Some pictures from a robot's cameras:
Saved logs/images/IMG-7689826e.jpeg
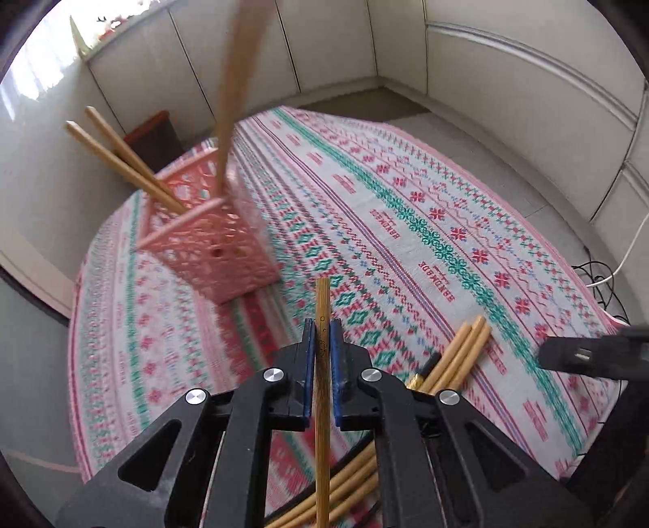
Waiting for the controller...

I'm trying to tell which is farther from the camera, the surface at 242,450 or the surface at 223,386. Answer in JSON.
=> {"result": "surface at 223,386"}
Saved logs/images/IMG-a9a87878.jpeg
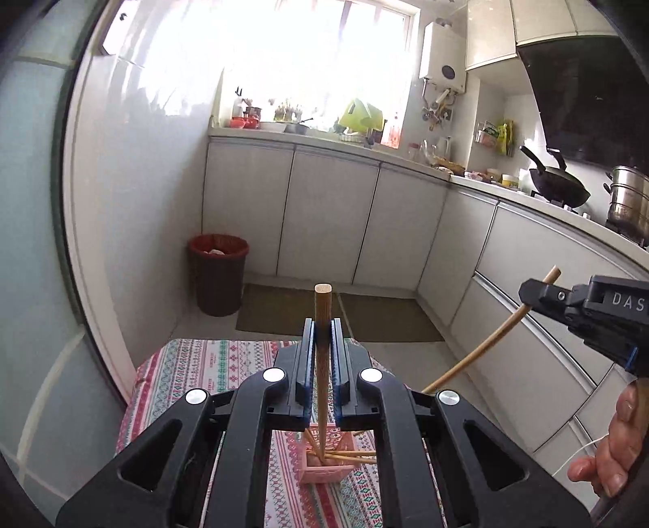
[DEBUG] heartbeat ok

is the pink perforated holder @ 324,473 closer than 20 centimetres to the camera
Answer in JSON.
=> {"result": false}
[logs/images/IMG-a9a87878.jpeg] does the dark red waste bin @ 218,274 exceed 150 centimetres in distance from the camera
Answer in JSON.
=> {"result": false}
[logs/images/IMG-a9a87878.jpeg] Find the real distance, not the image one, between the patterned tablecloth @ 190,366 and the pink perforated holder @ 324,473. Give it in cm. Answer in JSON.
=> {"result_cm": 35.2}
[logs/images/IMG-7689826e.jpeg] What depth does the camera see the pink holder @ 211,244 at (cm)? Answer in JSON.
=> {"result_cm": 14.7}
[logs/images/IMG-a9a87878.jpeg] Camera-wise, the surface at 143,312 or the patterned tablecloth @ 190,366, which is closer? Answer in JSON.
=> {"result": "patterned tablecloth @ 190,366"}
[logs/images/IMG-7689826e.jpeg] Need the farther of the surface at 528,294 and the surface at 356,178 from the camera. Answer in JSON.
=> {"result": "surface at 356,178"}
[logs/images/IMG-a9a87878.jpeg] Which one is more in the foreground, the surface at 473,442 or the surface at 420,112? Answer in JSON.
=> {"result": "surface at 473,442"}
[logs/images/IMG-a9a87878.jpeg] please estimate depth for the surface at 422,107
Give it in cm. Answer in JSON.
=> {"result_cm": 141.5}
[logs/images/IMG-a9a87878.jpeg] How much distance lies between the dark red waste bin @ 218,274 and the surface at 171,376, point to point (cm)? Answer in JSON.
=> {"result_cm": 55.4}
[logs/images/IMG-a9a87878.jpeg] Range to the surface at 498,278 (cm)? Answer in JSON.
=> {"result_cm": 78.9}
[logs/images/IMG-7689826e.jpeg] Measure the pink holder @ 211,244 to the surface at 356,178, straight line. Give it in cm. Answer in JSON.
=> {"result_cm": 17.4}
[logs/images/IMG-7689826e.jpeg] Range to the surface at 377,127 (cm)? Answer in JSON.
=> {"result_cm": 32.5}
